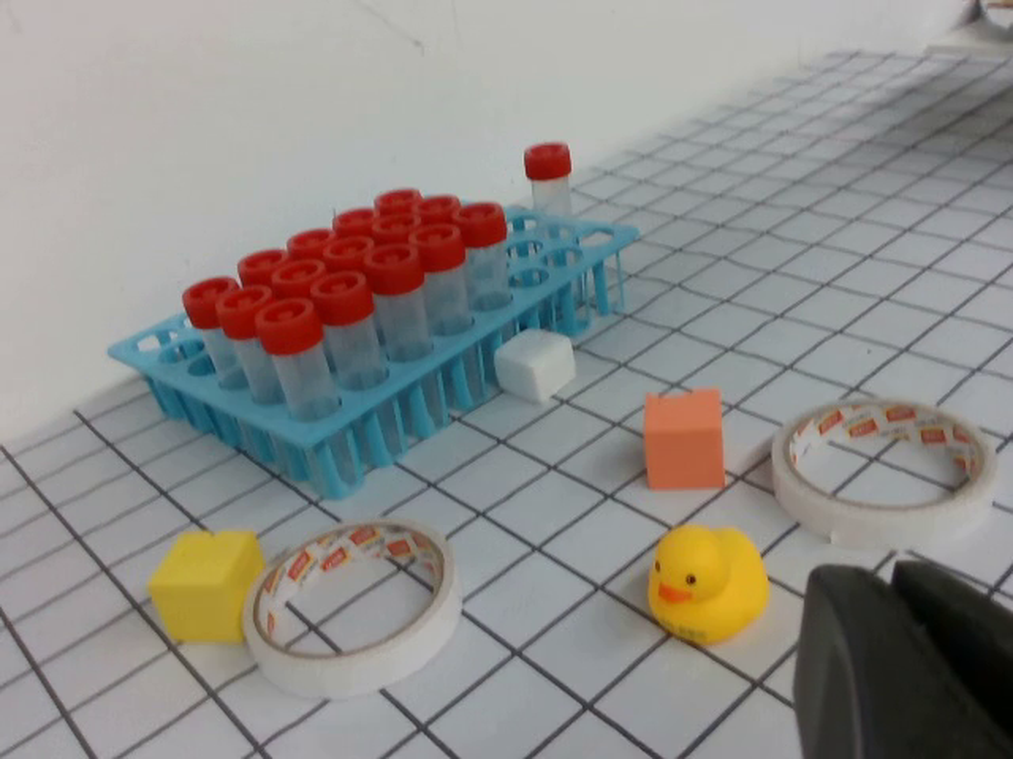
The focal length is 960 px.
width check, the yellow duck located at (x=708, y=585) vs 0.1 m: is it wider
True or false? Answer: False.
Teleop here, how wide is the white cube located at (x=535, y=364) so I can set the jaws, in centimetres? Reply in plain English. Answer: A gripper closing on the white cube located at (x=535, y=364) needs an opening of about 4.9 cm.
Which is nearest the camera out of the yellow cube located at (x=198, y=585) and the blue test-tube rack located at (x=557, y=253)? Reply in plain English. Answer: Comparing the yellow cube located at (x=198, y=585) and the blue test-tube rack located at (x=557, y=253), the smaller distance from the camera belongs to the yellow cube.
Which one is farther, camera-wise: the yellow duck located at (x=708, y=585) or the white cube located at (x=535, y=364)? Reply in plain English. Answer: Of the yellow duck located at (x=708, y=585) and the white cube located at (x=535, y=364), the one sitting further away is the white cube.
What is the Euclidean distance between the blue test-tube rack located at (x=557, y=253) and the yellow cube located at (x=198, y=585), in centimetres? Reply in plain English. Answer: The blue test-tube rack located at (x=557, y=253) and the yellow cube located at (x=198, y=585) sit about 31.8 cm from each other.
